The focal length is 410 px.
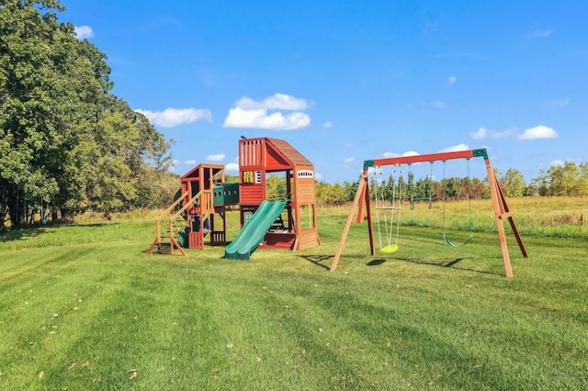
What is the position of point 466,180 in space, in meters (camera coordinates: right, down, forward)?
(28.19, -2.48, 67.44)

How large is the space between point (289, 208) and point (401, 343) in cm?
1268

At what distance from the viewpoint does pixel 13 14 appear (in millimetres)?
20734

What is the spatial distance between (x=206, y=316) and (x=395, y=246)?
222 inches

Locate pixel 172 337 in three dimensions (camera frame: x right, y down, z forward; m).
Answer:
(-1.84, 2.14, 6.22)

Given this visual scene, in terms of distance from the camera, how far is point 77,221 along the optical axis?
33.8 meters

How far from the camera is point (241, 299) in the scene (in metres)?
8.19

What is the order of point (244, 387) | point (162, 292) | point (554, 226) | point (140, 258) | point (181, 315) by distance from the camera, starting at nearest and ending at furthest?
point (244, 387) < point (181, 315) < point (162, 292) < point (140, 258) < point (554, 226)

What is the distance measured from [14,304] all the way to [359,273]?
774 centimetres

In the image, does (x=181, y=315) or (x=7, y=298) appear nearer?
(x=181, y=315)

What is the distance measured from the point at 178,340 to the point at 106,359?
3.26 feet

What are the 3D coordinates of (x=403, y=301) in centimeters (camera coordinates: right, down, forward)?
(203, 196, 762)

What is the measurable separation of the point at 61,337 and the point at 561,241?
1722cm

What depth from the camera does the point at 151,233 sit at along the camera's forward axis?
2453 cm

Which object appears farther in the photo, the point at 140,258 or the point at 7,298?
the point at 140,258

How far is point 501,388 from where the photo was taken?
175 inches

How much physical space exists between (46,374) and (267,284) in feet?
16.2

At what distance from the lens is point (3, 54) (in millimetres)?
20812

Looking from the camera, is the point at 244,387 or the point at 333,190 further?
the point at 333,190

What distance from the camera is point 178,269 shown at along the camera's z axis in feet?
40.1

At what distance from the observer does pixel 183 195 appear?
17844 millimetres

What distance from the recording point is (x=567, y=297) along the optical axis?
296 inches

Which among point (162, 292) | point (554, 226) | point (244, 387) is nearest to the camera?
point (244, 387)
